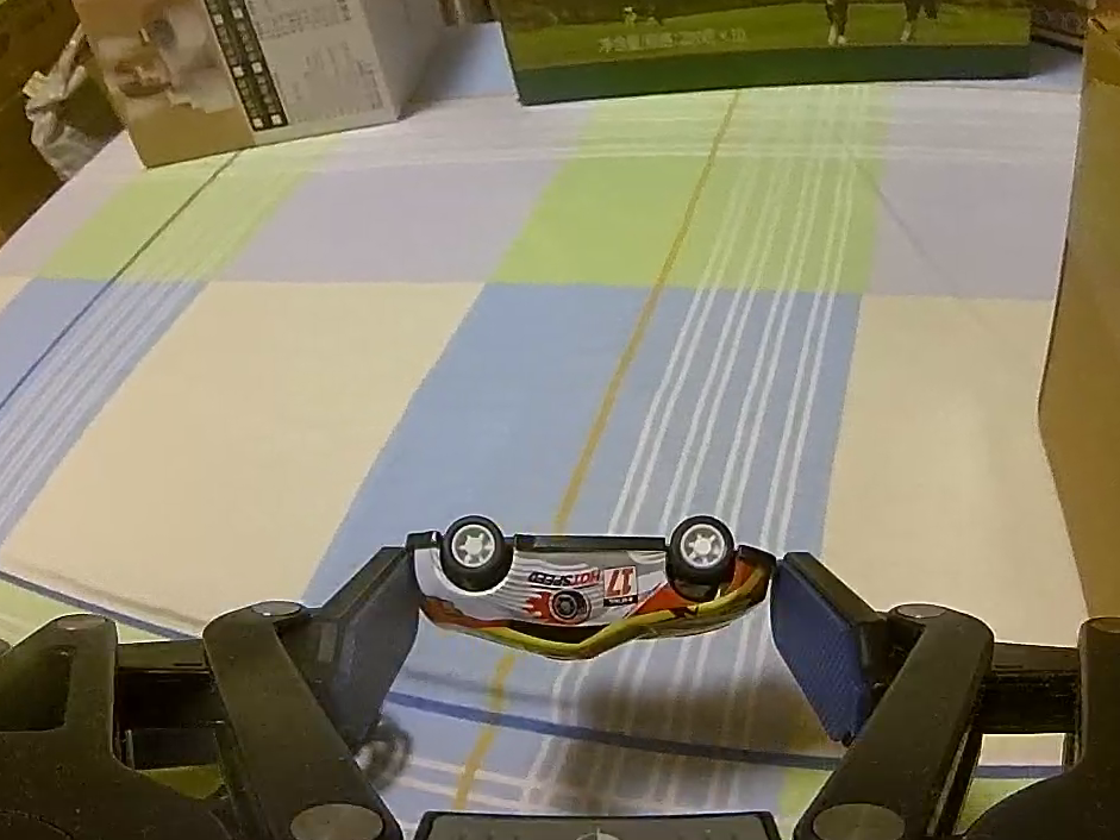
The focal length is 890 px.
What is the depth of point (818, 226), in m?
0.338
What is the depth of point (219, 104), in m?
0.470
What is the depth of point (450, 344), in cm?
32.4
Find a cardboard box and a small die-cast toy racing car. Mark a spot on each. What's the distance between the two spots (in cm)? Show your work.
Cardboard box: pixel (271, 13), depth ≈ 43.1 cm
Small die-cast toy racing car: pixel (536, 594), depth ≈ 13.0 cm
Gap in the image plane ≈ 27.5 cm
Depth gap = 43.1 − 13.0 = 30.1 cm
Distance = √(gap in the image plane² + depth gap²) = √(27.5² + 30.1²) = 40.8 cm
